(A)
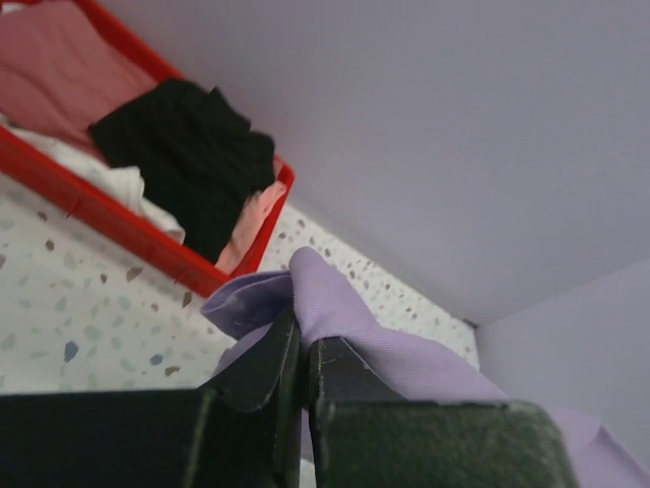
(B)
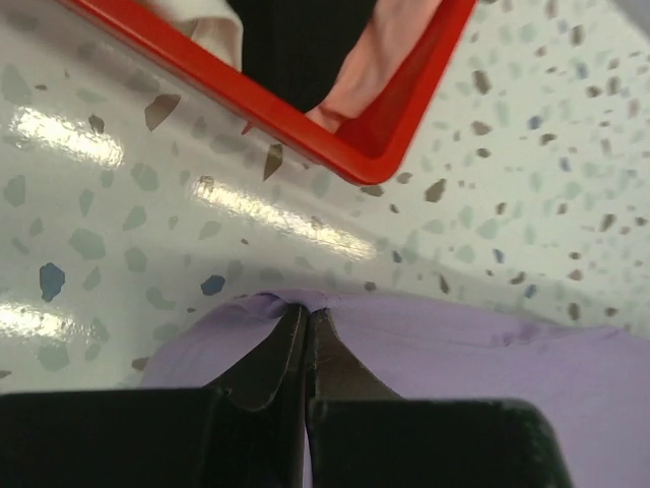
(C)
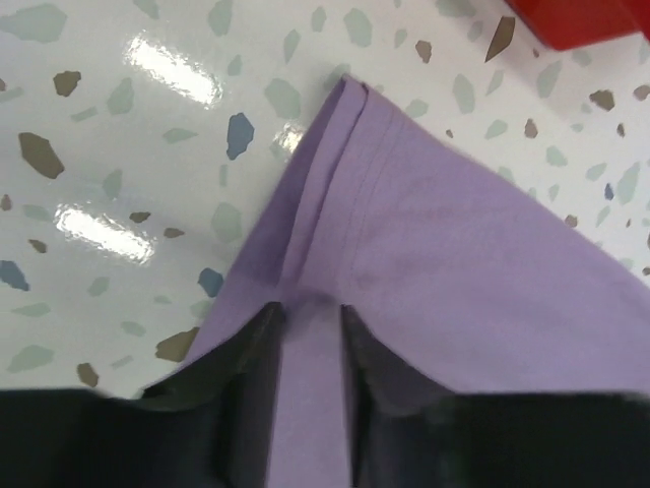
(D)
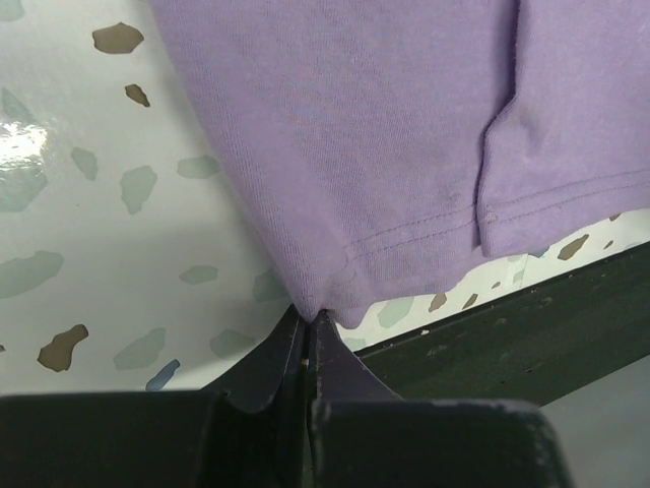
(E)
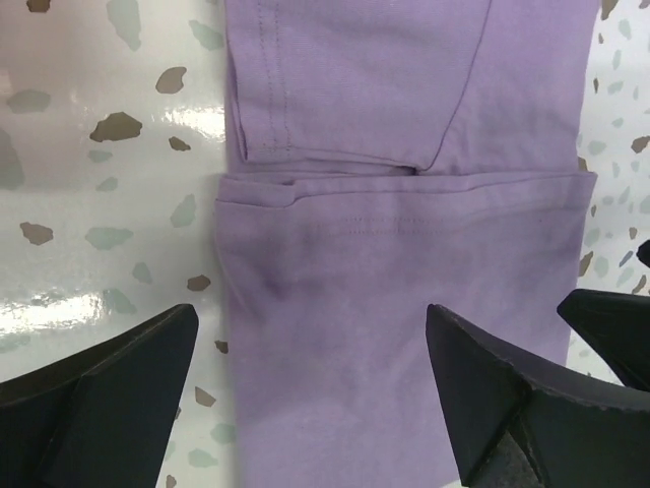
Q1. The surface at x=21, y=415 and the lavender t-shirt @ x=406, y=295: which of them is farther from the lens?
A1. The lavender t-shirt @ x=406, y=295

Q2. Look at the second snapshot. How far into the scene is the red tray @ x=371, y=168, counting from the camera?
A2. 8.1 inches

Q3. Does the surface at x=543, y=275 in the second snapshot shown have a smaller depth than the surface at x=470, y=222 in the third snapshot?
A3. No

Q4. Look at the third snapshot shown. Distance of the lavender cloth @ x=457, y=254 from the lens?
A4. 8.7 inches

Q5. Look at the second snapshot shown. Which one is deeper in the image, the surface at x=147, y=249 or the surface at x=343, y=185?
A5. The surface at x=343, y=185

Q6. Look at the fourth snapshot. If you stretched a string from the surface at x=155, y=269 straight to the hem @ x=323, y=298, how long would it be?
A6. 2.1 inches

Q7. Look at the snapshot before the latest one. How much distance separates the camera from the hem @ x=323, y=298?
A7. 5.4 inches

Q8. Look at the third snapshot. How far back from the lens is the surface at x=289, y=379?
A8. 8.5 inches

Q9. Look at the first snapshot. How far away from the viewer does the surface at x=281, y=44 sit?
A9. 22.9 inches

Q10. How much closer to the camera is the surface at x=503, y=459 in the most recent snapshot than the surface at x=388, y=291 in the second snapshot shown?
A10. 8.9 inches

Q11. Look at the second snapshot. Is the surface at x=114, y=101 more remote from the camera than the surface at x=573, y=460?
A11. No

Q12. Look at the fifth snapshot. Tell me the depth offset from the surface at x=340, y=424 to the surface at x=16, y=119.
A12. -3.4 inches

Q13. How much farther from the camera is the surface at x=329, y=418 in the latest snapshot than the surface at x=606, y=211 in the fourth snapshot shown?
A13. 1.9 inches

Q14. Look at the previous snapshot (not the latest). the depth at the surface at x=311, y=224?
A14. 4.9 inches

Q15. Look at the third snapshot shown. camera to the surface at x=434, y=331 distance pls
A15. 9.1 inches

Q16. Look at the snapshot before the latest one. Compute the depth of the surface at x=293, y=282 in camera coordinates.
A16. 5.0 inches

